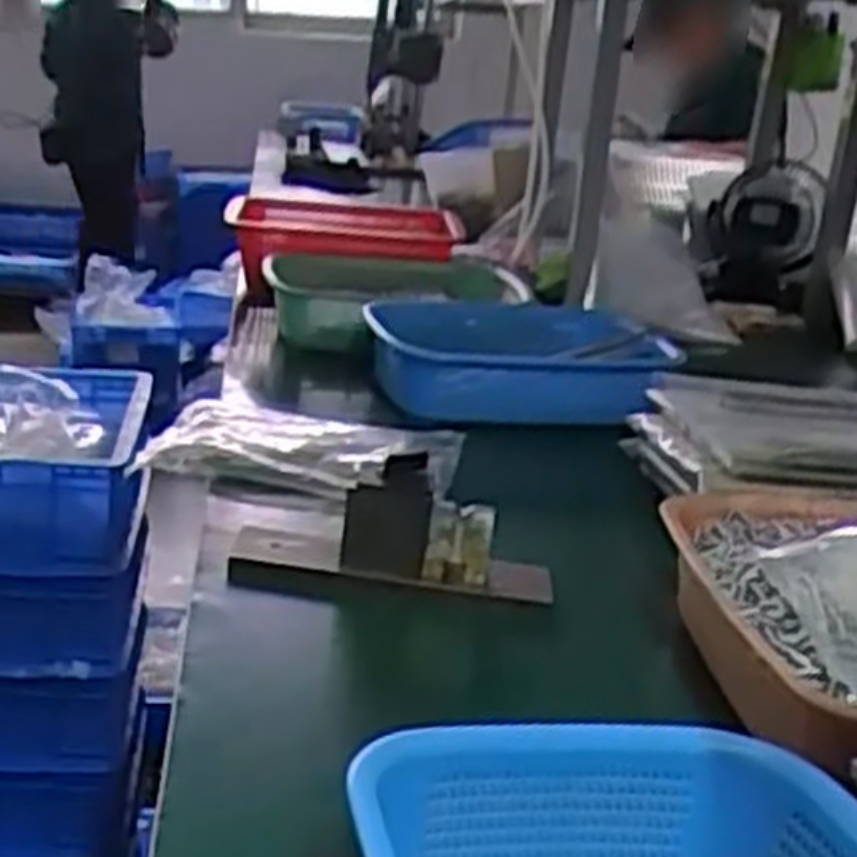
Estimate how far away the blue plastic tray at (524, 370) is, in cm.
123.7
